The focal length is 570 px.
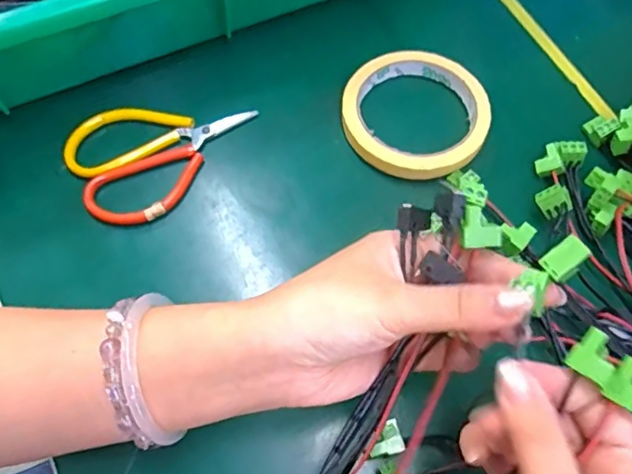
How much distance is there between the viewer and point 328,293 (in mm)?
223

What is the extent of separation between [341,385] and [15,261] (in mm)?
207

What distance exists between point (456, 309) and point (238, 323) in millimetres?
86

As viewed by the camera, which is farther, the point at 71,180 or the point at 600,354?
the point at 71,180

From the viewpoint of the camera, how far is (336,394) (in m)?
0.242

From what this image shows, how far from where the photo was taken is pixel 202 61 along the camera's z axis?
15.34 inches

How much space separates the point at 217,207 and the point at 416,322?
0.166 m

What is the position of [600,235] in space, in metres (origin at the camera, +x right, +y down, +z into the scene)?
(0.175, -0.001, 0.343)

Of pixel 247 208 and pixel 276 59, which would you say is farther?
pixel 276 59

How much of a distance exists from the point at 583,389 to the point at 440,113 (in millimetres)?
230

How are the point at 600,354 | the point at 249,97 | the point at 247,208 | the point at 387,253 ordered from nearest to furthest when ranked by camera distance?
1. the point at 600,354
2. the point at 387,253
3. the point at 247,208
4. the point at 249,97

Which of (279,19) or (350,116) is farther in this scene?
(279,19)

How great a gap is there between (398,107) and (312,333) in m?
0.222

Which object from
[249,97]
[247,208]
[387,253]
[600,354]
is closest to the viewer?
[600,354]

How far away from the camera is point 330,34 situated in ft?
1.351

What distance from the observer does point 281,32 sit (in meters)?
0.405

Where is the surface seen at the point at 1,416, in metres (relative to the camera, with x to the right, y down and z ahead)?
(-0.133, 0.076, 0.246)

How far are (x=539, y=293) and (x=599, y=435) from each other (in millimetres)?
58

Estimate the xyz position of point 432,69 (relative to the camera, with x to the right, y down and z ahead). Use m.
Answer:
(0.080, -0.115, 0.388)

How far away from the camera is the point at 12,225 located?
13.23 inches

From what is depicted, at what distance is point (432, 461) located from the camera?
0.941ft

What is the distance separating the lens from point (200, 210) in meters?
0.343

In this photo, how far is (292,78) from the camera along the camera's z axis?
392 millimetres
